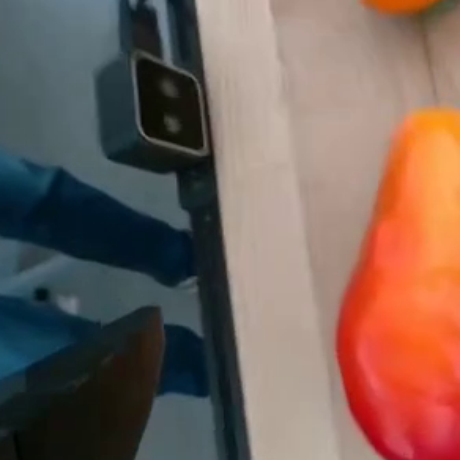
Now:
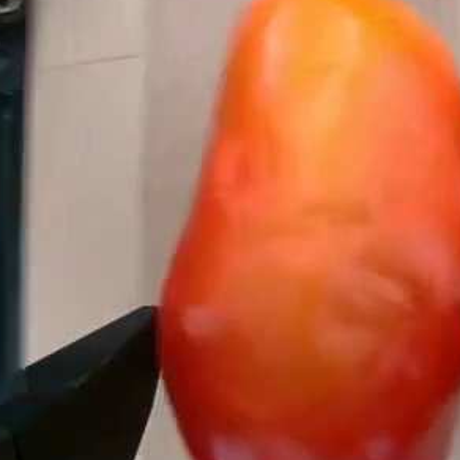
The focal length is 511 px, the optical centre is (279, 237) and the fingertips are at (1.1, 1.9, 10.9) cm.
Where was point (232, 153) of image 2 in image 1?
[385, 240]
